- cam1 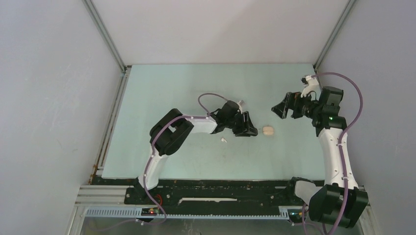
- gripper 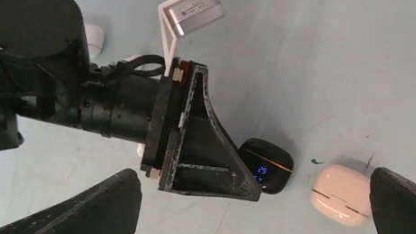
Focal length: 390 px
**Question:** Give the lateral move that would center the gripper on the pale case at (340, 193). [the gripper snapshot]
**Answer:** right: 7.3 cm

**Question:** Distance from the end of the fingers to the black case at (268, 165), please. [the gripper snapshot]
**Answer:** 20.9 cm

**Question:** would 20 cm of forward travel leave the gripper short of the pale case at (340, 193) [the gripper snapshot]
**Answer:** no

